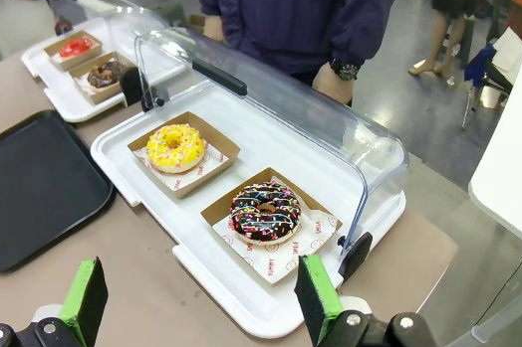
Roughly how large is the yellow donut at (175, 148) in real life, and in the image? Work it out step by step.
Actual size ≈ 9.0 cm
Opposite edges: (147, 148), (204, 148)
Apparent size = 204 − 147 = 57 px
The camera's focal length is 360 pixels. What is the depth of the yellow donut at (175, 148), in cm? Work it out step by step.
Distance from the camera = focal length × actual size / apparent size = 360 × 9.0 / 57 = 56.8 cm
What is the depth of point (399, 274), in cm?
41.6
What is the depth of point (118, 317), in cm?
40.4
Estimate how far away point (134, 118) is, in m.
0.641
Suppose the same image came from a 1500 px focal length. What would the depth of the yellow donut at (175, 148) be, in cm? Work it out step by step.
Distance from the camera = focal length × actual size / apparent size = 1500 × 9.0 / 57 = 236.8 cm
